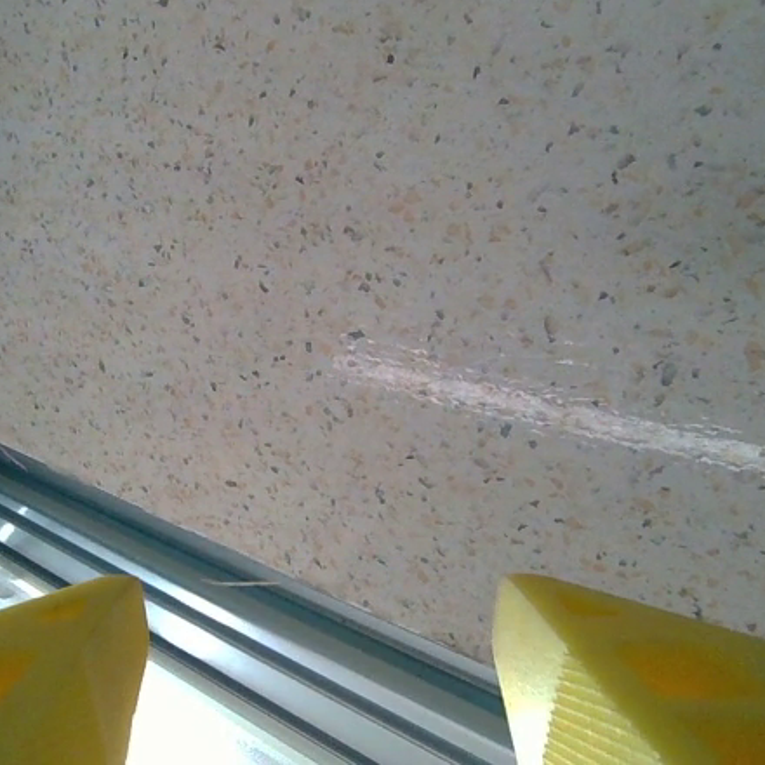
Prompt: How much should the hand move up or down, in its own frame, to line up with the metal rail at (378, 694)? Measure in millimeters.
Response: down: 141

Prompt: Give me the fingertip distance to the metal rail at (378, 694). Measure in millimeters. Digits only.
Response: 170

